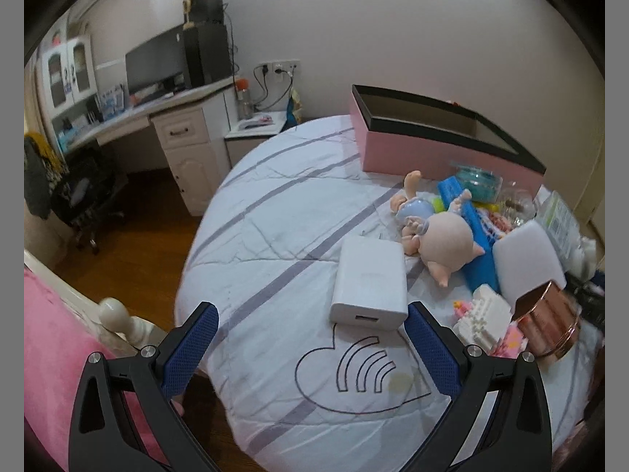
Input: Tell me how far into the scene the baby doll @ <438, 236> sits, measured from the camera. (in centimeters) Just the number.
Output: 11.9
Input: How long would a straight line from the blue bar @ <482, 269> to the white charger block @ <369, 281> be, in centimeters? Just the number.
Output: 9.0
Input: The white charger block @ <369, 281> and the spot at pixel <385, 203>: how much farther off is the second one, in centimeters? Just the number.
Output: 7.6
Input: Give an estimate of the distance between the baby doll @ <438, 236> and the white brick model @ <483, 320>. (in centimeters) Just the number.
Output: 5.7
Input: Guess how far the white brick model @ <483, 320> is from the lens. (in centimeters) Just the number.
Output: 8.5
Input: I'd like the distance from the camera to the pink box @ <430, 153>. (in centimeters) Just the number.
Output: 19.4
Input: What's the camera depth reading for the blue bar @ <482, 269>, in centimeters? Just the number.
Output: 11.9
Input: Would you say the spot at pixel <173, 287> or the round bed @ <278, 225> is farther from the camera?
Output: spot at pixel <173, 287>
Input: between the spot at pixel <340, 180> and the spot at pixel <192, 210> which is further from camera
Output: spot at pixel <192, 210>
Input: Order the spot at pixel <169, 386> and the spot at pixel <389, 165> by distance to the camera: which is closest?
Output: spot at pixel <169, 386>
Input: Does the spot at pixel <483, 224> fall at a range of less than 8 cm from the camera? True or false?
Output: False.
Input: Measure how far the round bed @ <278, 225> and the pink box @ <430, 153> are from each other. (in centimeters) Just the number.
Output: 17.0
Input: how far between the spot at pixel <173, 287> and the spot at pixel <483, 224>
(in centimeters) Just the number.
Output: 117.9
